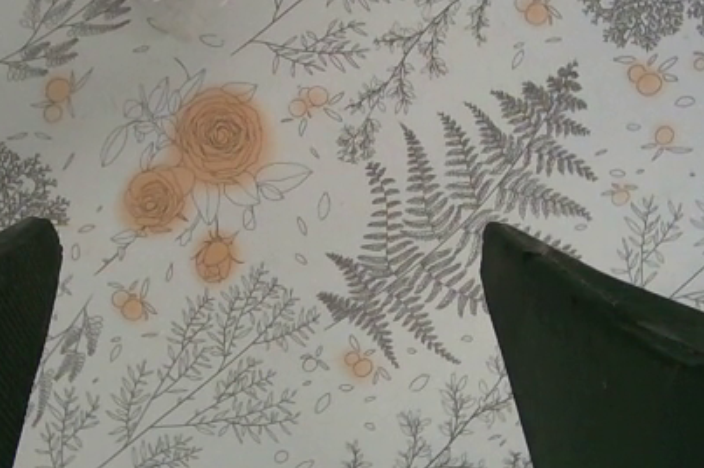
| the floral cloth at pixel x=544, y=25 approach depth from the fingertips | 16 centimetres. |
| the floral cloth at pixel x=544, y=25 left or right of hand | Right. |
